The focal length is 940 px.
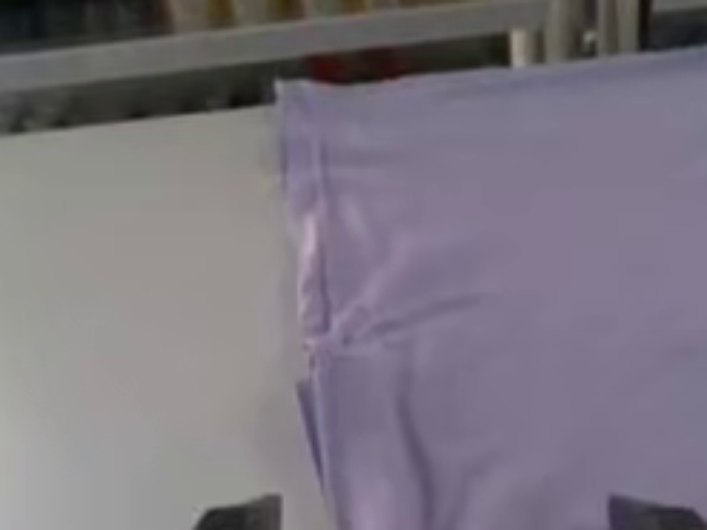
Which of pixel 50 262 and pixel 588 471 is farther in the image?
pixel 50 262

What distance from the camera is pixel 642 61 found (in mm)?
576

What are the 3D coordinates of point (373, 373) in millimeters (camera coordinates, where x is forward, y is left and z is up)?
(318, -7, -37)

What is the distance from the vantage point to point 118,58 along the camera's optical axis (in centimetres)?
106.7

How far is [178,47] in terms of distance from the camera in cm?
106.2

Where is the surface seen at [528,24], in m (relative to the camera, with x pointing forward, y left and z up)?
(1.083, -0.202, 0.277)

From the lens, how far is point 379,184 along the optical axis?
452 millimetres

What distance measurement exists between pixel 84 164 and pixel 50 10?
628 millimetres

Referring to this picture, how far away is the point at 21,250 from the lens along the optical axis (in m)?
0.434

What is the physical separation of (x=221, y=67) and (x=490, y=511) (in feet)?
3.732

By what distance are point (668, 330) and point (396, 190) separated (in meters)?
0.162

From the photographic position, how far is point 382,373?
1.042 ft

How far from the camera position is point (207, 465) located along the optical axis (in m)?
0.285

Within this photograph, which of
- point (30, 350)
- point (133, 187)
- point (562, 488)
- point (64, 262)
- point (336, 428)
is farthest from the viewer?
point (133, 187)

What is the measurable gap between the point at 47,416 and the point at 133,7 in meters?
0.849

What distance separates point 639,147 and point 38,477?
31.9 cm

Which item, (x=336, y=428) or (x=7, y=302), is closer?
(x=336, y=428)

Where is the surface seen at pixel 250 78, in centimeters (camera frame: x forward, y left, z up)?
(132.8, 14.3, 25.9)

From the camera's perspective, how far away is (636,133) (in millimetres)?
482

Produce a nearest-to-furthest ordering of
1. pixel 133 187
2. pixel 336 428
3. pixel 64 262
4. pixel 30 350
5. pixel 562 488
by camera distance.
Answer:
pixel 562 488 → pixel 336 428 → pixel 30 350 → pixel 64 262 → pixel 133 187

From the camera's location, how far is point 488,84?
1.846 ft

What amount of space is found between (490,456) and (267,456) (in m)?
0.068
